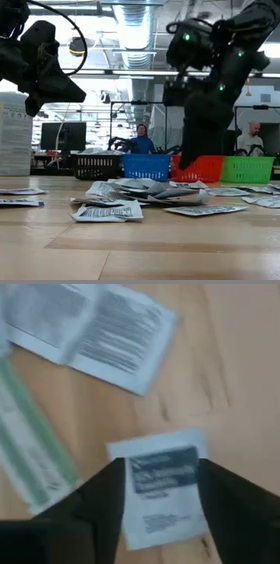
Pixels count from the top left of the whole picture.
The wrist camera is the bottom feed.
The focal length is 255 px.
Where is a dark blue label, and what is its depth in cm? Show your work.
Pixel: (161, 485)
Edge pixels: (162, 452), (169, 487)
Apparent span = sqrt((169 - 162)^2 + (487 - 452)^2) = 36 px
True span ≈ 2.0 cm
Depth = focal length * true span / apparent span = 255 * 2.0 / 36 = 14.2 cm
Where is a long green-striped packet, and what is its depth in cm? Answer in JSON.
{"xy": [17, 440], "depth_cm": 14.5}
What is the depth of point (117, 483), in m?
0.084
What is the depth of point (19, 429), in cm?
14.6
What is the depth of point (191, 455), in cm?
14.4
